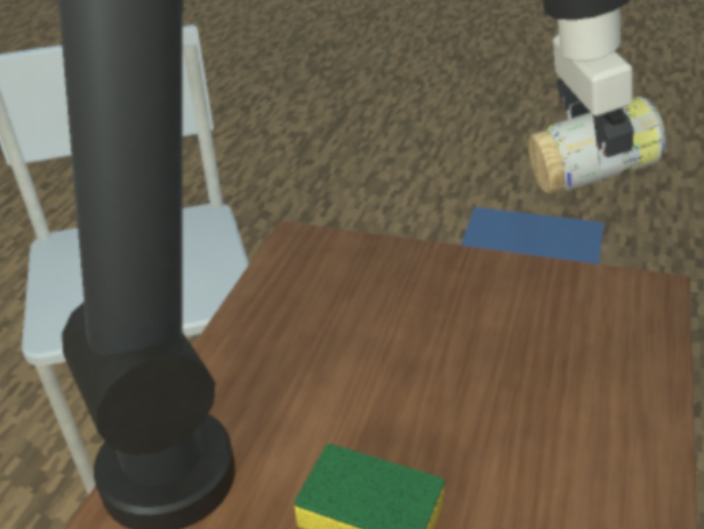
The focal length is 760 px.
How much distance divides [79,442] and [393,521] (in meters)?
1.047

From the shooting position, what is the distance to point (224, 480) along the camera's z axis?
0.636 metres

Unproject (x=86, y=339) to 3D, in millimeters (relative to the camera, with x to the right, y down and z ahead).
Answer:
(-202, 57, 563)

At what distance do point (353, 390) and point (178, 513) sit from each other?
22.2 centimetres

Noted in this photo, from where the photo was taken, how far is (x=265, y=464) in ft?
2.234

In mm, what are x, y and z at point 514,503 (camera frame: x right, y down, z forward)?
(138, 203, 640)

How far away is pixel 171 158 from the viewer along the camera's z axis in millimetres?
486

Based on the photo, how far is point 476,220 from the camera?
1878mm

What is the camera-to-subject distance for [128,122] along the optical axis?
454mm

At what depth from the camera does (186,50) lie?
1.474 m

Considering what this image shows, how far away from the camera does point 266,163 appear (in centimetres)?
281.9

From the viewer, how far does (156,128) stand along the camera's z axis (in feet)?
1.526

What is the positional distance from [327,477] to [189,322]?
0.788 m

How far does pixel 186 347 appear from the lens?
563 mm

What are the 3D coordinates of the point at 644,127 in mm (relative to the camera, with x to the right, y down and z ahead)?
(266, -124, 721)
